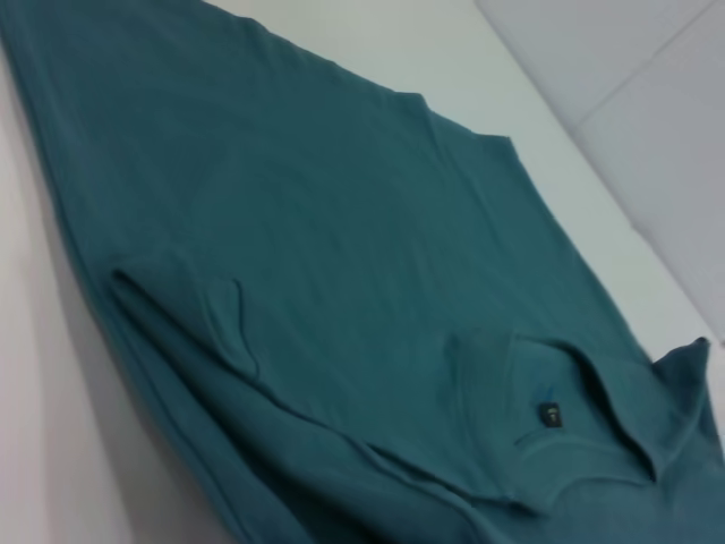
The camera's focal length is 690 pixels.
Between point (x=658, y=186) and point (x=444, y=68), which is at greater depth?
point (x=658, y=186)

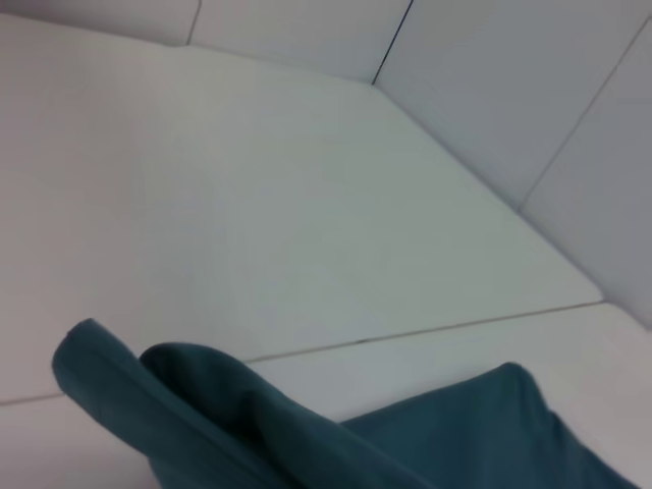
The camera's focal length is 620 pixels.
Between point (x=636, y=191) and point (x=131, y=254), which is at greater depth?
point (x=636, y=191)

